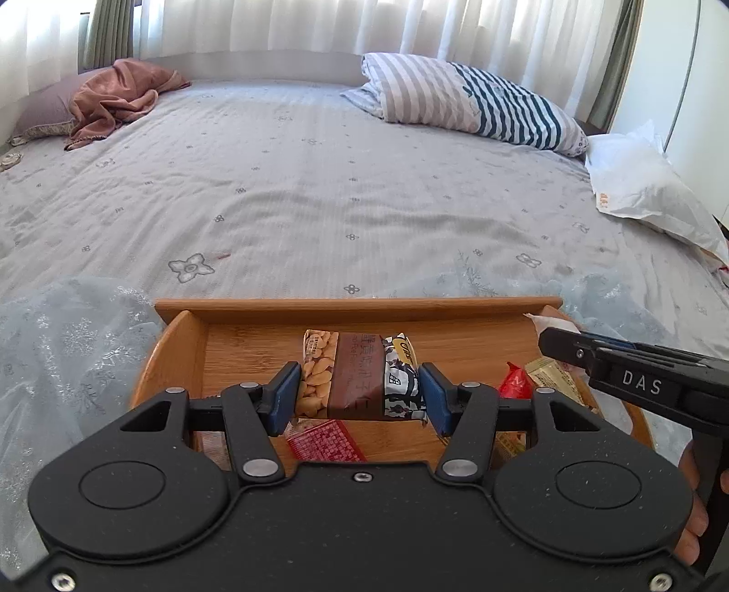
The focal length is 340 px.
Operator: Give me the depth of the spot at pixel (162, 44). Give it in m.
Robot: Somewhere near 0.955 m.
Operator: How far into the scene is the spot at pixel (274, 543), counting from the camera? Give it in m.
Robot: Close to 0.040 m.
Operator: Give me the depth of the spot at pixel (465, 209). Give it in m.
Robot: About 0.497 m.
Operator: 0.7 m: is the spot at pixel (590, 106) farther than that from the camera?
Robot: Yes
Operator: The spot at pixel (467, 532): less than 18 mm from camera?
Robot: No
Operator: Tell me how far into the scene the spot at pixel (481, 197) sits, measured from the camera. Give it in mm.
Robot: I'd estimate 556 mm.
